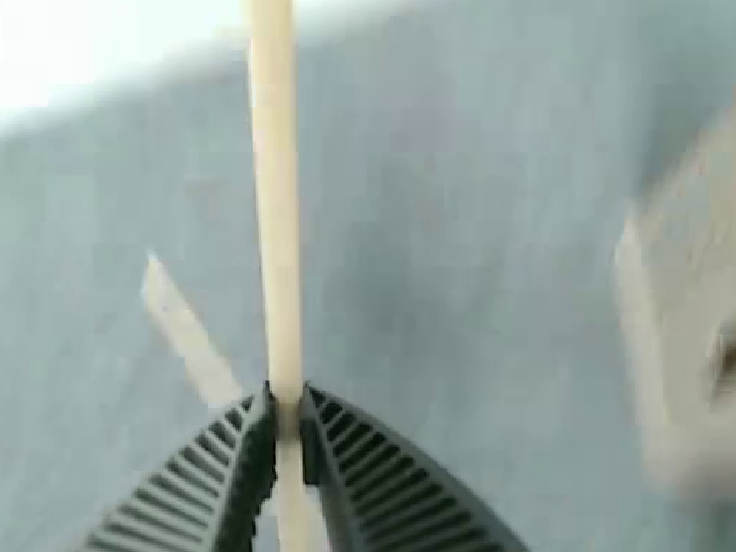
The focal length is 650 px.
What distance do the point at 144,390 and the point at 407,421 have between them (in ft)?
0.474

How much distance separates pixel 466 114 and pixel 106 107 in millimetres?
224

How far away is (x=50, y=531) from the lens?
1.092ft

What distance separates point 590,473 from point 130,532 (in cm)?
24.3

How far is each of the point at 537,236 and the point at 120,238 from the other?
23.4 cm

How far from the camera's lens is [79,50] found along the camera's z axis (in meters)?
0.404

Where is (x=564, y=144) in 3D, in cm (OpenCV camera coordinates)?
(9.7, -6.5, 32.8)

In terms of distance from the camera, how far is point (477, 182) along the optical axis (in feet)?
1.092

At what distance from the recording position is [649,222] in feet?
1.012

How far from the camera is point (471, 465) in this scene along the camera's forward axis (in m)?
0.297

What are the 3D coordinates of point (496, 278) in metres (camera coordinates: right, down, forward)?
(0.062, 0.001, 0.318)

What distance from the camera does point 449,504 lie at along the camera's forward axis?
0.305 ft

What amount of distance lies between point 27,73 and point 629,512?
1.389 feet

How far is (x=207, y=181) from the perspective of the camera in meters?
0.370

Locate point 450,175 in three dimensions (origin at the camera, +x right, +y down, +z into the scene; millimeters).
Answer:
(42, -52, 337)

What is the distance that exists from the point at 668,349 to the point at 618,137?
0.105 m

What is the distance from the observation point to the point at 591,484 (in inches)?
11.23

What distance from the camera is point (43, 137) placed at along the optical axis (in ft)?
1.325
